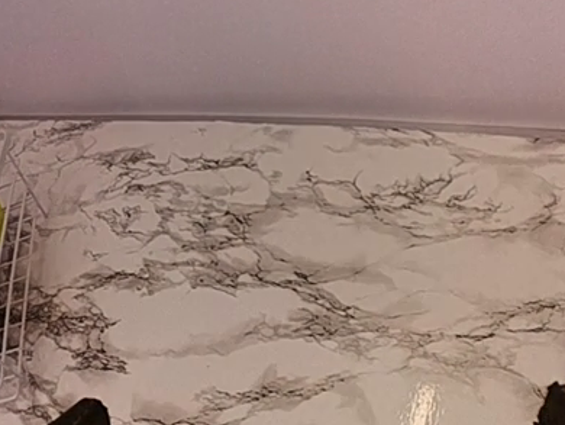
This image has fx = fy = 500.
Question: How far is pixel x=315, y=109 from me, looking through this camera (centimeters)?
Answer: Roughly 57.3 centimeters.

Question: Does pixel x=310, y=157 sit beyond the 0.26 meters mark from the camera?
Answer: Yes.

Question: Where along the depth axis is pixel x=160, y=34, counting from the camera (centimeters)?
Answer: Roughly 56.4 centimeters.

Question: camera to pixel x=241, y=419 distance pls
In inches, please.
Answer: Roughly 14.3 inches.

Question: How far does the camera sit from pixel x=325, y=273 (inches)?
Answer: Roughly 16.9 inches.

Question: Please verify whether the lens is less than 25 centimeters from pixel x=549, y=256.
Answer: No.

